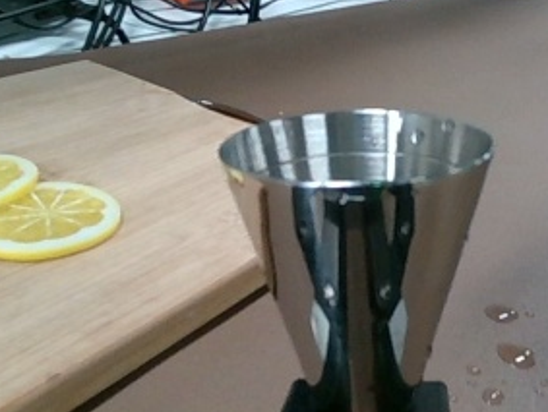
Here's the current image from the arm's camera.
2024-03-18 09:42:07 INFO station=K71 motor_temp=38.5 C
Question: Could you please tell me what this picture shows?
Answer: It shows a shiny metal cup held up by dark gripper jaws, next to a wooden board with lemon slices on a brown surface.

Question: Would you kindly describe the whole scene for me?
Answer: A shiny, tapered metal cup stands in the foreground, with dark gripper jaws at its base. To the left is a light wooden board with yellow citrus slices on it, and drops of liquid dot the brown surface to the right. Dark cables are visible in the background.

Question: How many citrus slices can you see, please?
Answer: There are two citrus slices in view.

Question: how far away is the jigger located at (355, 219) from the camera in this shot
(in millimetres) Digits only.
Answer: 103

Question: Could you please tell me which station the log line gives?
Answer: The log line gives the station as K71.

